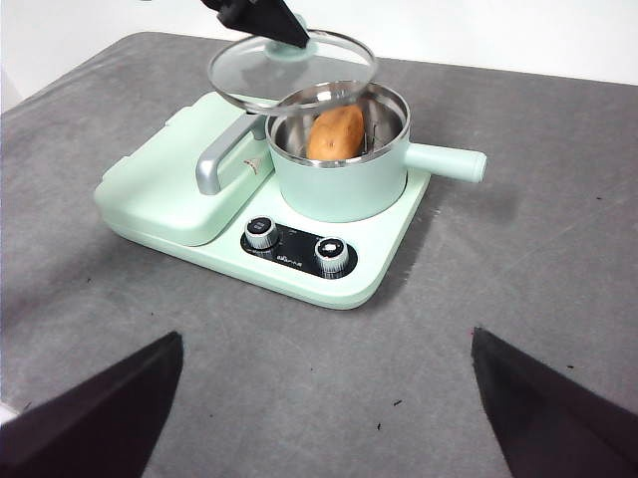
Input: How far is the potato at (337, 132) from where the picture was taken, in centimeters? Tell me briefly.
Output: Looking through the camera, the potato at (337, 132) is about 47.1 cm away.
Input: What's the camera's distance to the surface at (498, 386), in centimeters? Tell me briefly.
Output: The surface at (498, 386) lies at roughly 10.5 cm from the camera.
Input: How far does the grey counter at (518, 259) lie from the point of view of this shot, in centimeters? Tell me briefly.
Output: Measured from the camera, the grey counter at (518, 259) is 50.1 cm away.
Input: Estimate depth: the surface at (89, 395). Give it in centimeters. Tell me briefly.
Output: From the lens, the surface at (89, 395) is about 8.7 cm away.
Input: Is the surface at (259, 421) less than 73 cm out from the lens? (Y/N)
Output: Y.
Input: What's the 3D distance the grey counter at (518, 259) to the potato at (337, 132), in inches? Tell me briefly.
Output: The estimated distance from the potato at (337, 132) to the grey counter at (518, 259) is 9.6 in.
